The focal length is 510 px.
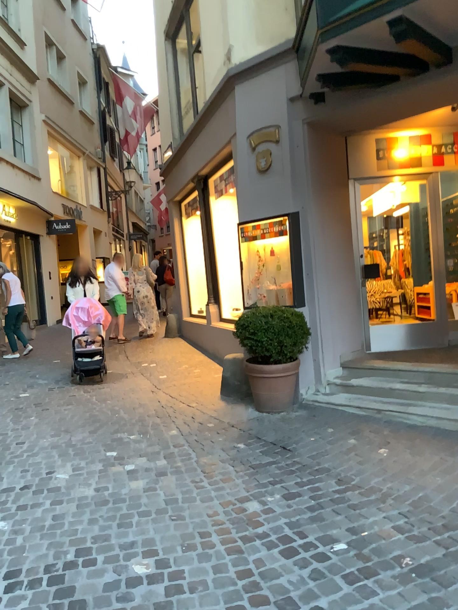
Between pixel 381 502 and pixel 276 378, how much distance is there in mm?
1912

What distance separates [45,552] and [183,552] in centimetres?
70

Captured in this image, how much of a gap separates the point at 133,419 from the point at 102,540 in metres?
2.16

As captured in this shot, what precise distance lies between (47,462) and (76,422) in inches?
38.8

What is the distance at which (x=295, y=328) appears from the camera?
15.5ft

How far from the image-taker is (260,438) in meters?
4.13

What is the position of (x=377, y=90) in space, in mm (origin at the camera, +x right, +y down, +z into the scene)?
(1302, -1818, 4434)

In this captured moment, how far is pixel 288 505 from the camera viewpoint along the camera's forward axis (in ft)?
9.66

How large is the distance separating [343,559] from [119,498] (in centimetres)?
142

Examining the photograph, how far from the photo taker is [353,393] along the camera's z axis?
4910 mm

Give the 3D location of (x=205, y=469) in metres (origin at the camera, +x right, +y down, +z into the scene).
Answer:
(-0.16, 1.19, 3.54)

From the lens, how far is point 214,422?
4.63 metres

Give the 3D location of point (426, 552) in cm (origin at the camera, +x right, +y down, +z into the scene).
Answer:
(94, 121, 240)

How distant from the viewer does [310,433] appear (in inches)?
164

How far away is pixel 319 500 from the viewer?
2984 mm

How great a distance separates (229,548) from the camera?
252 cm

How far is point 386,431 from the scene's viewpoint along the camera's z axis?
413 cm
